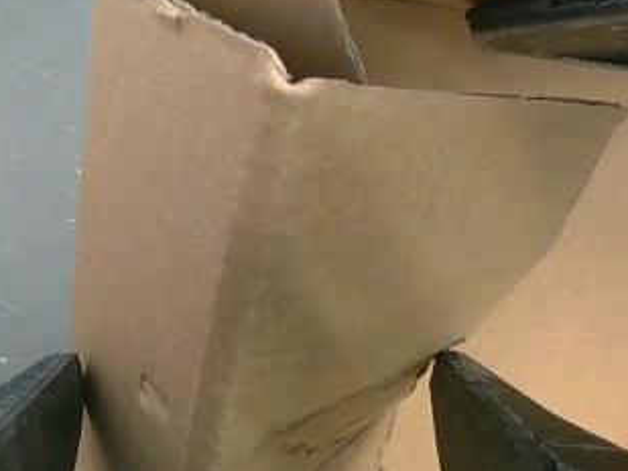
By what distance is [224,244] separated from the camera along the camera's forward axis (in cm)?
9.9

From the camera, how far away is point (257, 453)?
115mm

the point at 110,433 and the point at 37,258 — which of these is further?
the point at 37,258

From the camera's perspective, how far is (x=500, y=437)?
0.352 feet

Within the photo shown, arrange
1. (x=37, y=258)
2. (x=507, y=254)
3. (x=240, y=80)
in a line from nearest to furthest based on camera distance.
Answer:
(x=240, y=80) < (x=507, y=254) < (x=37, y=258)

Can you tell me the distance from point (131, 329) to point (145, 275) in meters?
0.012

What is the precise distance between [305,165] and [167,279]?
0.099ft

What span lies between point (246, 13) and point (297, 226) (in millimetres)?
34

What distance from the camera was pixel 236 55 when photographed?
3.68 inches

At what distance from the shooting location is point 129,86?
115 mm

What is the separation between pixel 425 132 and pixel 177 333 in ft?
0.142

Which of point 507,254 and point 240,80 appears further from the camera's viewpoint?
point 507,254

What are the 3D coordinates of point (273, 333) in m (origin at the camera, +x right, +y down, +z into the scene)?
(-0.006, 0.013, 0.105)

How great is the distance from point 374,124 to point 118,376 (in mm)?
63

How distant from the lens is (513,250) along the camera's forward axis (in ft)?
0.440

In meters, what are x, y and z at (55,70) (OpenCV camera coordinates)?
(-0.119, -0.076, 0.358)

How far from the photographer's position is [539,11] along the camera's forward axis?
128 mm

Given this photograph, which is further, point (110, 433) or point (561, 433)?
point (110, 433)

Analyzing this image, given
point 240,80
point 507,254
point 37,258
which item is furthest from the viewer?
point 37,258

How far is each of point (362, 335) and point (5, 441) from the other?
0.170 feet

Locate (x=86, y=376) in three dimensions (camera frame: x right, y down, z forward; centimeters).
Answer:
(-4.2, 2.6, 14.1)

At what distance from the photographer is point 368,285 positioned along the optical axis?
4.40 inches

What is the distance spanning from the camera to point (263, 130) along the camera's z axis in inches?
3.59
